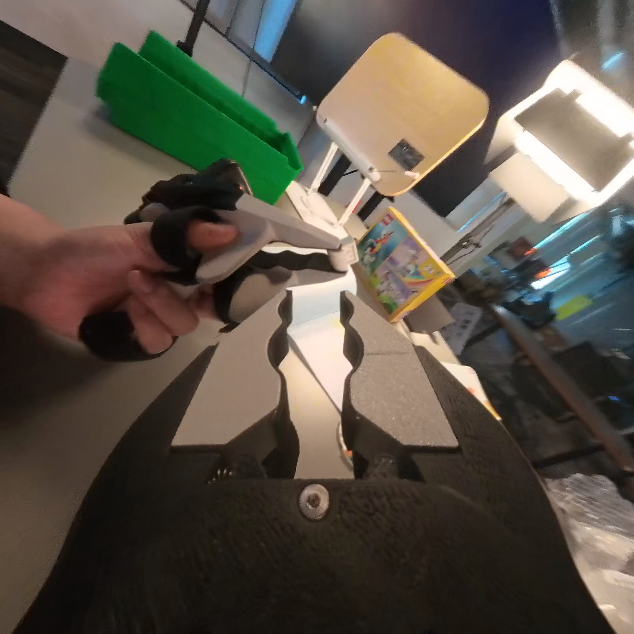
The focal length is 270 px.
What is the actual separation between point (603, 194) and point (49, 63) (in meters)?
2.862

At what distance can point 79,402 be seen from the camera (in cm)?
17.3

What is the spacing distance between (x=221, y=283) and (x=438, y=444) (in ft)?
0.527

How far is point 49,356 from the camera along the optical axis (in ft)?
0.586

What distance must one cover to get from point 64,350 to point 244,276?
13.7 cm

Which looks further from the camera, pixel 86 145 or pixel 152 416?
pixel 86 145

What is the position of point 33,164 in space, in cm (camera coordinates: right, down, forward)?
(-28.2, -15.2, 26.5)

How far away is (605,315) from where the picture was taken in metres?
4.445

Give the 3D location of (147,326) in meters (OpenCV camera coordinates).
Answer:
(-0.102, 0.006, 0.160)

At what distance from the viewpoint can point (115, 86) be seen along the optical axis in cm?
35.0

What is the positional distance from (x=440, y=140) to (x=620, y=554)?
0.715 meters

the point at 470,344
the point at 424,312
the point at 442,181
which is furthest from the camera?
the point at 470,344

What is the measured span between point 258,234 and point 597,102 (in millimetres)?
582

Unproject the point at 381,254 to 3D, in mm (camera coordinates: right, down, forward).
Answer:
(133, -129, 552)

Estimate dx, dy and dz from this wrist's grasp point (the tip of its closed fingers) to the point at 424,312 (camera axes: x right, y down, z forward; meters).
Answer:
(0.263, 0.003, 0.496)

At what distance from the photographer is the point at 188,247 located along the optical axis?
0.147 metres

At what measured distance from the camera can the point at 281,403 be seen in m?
0.075

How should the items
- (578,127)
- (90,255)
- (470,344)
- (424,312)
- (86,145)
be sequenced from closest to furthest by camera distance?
(90,255)
(86,145)
(578,127)
(424,312)
(470,344)

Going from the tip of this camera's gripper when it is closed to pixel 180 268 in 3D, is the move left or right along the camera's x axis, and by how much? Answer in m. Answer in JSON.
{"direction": "left", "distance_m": 0.078}

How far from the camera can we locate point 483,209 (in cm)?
459.6

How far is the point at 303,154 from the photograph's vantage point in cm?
270.1

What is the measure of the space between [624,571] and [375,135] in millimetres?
823

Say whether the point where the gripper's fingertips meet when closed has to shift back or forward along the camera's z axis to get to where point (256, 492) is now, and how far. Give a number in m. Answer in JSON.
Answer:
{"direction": "back", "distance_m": 0.102}

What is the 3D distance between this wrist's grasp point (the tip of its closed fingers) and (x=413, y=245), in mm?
415

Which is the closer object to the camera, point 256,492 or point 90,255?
point 256,492

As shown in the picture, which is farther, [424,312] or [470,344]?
[470,344]

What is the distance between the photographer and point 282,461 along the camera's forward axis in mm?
229
